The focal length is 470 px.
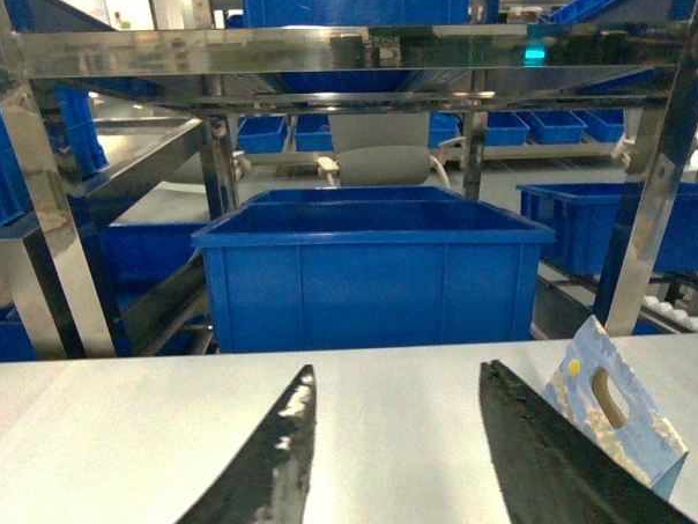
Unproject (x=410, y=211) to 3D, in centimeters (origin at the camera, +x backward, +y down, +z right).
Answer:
(-93.4, -10.2, 12.4)

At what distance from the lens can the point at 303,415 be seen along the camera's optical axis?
81mm

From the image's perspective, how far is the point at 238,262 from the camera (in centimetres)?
60.9

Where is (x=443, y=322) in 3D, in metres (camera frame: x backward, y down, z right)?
(-0.639, 0.083, 0.130)

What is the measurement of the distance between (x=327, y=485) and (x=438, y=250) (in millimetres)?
323

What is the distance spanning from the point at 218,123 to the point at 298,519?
1.177m

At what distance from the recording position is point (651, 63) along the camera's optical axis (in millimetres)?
434

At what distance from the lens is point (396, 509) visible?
375mm

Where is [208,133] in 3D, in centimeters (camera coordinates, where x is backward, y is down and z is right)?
(-115.9, -31.5, -34.2)

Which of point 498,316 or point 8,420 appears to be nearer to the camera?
point 8,420

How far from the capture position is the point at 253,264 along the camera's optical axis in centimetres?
61.0

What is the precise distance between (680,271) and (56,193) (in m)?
1.178

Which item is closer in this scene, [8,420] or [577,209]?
[8,420]

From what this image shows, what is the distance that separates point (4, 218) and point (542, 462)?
26.93 inches

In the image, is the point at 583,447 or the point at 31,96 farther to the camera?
the point at 31,96

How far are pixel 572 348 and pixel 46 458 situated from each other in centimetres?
47.6

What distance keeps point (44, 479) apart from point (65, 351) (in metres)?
0.198

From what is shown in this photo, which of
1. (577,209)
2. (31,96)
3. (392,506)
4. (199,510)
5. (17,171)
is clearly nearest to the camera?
(199,510)

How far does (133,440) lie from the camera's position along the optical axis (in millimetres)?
454

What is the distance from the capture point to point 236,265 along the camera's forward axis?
2.005 ft

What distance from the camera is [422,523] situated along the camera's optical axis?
36.2cm

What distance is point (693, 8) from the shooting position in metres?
0.420

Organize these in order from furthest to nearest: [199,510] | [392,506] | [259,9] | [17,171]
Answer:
[259,9]
[17,171]
[392,506]
[199,510]
